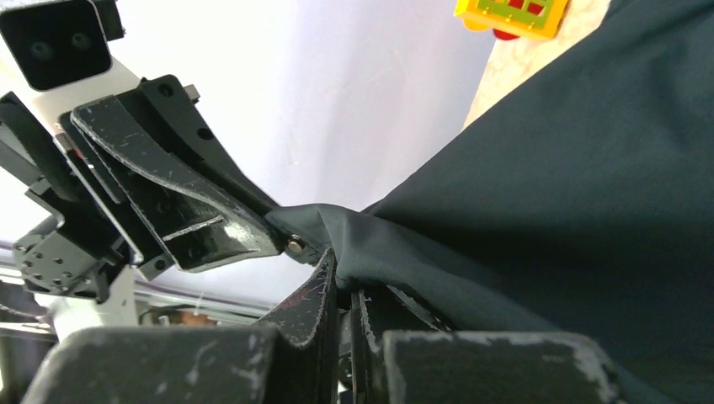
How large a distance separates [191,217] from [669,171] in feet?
0.795

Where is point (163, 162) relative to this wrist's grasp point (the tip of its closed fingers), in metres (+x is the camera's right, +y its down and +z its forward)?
(-0.090, -0.041, 0.027)

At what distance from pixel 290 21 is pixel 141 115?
40.0 centimetres

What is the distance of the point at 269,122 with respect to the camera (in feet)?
1.948

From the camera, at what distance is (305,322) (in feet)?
0.246

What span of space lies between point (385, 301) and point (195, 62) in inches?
22.63

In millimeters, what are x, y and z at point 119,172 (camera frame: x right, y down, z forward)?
(-120, -16, 183)

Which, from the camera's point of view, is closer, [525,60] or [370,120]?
[525,60]

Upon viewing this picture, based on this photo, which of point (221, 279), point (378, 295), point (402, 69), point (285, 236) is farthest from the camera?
point (221, 279)

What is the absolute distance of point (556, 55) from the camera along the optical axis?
0.355 metres

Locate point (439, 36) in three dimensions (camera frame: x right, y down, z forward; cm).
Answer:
(12.3, -25.2, 54.4)

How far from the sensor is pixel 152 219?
19.1cm

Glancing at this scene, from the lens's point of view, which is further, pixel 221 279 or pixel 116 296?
pixel 221 279

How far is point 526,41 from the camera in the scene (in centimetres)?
41.8

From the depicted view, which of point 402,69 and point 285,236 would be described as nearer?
point 285,236

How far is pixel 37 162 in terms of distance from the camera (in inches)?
9.38

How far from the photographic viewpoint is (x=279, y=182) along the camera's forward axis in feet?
2.104

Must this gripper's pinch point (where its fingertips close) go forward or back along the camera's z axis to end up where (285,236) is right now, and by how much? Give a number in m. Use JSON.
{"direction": "forward", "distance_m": 0.021}

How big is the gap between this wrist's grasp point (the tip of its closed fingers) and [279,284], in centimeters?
62.4

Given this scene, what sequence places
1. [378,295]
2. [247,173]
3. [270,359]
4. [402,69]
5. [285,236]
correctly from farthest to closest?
[247,173] → [402,69] → [285,236] → [378,295] → [270,359]

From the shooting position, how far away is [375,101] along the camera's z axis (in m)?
0.586

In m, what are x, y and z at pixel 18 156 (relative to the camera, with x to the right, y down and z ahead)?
(-0.234, -0.033, 0.248)

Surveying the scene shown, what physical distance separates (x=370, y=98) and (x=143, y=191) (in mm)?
448

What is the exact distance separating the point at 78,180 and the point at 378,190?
0.462 metres

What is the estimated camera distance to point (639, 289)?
7.23 inches

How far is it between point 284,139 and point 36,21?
43.6cm

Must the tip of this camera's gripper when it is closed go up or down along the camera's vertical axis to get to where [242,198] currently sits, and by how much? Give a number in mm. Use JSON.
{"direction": "up", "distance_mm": 24}
